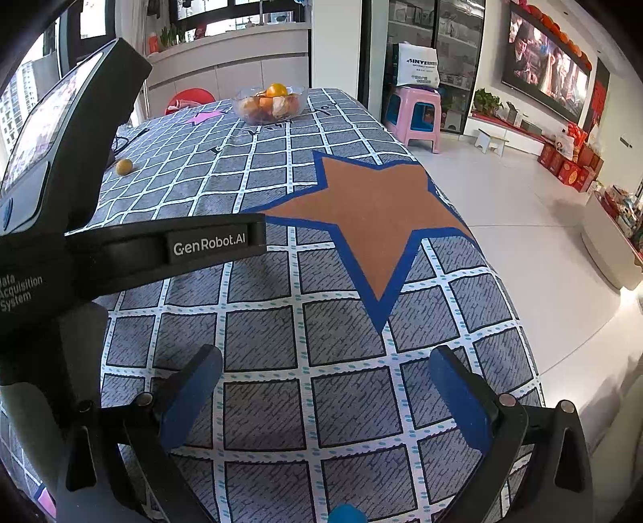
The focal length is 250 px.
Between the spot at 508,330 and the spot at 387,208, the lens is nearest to the spot at 508,330.
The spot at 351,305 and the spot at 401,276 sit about 35mm from each other.
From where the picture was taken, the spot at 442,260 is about 141mm away.
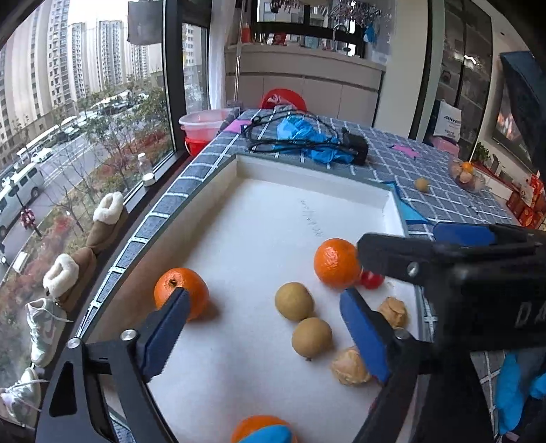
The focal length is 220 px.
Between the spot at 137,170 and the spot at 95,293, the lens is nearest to the spot at 95,293.
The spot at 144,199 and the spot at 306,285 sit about 930mm from each other.
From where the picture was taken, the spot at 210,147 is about 348mm away.
